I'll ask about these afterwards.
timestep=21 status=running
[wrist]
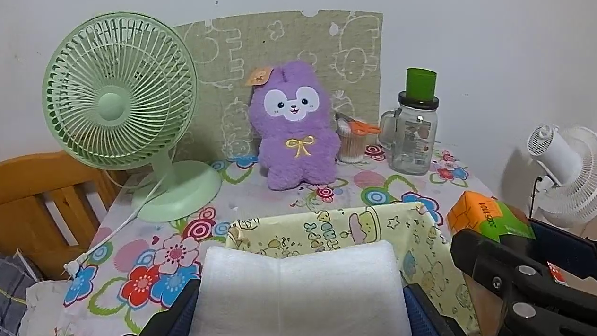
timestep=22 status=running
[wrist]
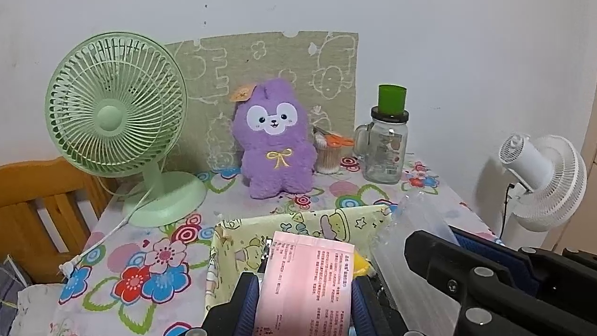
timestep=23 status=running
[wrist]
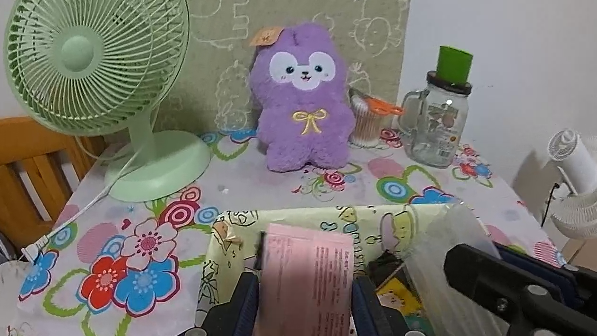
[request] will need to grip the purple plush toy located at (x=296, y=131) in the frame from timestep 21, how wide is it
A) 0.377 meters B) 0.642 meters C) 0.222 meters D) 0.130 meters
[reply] D
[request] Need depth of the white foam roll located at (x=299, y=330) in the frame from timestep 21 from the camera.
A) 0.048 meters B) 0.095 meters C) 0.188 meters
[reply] B
